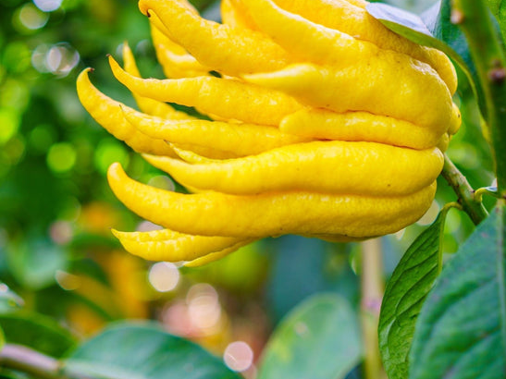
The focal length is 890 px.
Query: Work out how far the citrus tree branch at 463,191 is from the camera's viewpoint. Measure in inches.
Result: roughly 14.3 inches
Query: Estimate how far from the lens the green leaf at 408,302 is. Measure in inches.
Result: roughly 14.5 inches
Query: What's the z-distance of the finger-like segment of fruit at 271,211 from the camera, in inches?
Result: roughly 13.1 inches
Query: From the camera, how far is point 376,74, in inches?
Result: roughly 13.3 inches
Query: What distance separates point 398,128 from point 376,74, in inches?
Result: roughly 0.9 inches
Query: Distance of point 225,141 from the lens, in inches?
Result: roughly 13.2 inches
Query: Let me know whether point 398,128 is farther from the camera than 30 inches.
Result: no
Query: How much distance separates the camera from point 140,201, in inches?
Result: roughly 13.1 inches
